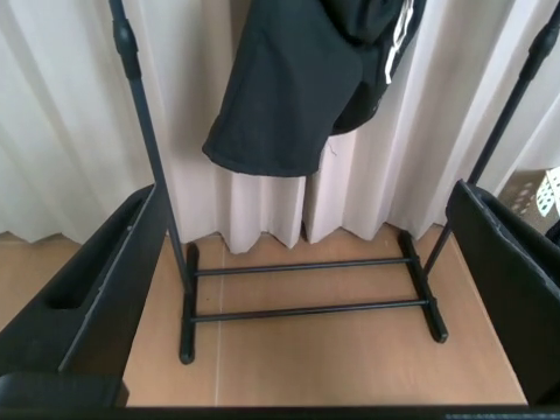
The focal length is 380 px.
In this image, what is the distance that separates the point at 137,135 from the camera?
1.042 m

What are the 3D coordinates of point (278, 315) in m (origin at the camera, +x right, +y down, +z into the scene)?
(-0.006, 0.332, 1.201)

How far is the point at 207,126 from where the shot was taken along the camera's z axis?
1.036 m

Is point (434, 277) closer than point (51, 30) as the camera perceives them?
No

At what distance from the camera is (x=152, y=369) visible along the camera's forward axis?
1.084 m

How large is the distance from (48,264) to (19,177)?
35.1 cm

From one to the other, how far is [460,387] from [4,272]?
149.7 centimetres

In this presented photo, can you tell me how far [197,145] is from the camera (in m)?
1.067

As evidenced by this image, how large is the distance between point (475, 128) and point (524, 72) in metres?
0.341

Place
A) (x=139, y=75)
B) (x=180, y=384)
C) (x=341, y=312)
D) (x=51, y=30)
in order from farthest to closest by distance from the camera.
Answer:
(x=341, y=312), (x=180, y=384), (x=51, y=30), (x=139, y=75)

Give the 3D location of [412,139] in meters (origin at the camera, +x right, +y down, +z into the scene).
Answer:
(0.396, -0.211, 1.142)

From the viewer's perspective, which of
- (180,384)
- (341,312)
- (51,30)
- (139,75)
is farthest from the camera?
(341,312)

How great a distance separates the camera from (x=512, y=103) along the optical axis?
77.9 centimetres

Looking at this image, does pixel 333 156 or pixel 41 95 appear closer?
pixel 41 95

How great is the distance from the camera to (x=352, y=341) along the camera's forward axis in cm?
115.9

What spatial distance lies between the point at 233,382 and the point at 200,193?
563mm

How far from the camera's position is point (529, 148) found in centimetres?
119.2

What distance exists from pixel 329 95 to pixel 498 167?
814mm

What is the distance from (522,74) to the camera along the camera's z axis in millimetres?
737

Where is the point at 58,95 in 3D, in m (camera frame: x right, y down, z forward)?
(-0.514, -0.268, 0.889)

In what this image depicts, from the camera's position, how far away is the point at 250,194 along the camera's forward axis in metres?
1.177

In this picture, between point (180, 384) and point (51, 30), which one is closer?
point (51, 30)

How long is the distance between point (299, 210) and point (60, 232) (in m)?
0.898
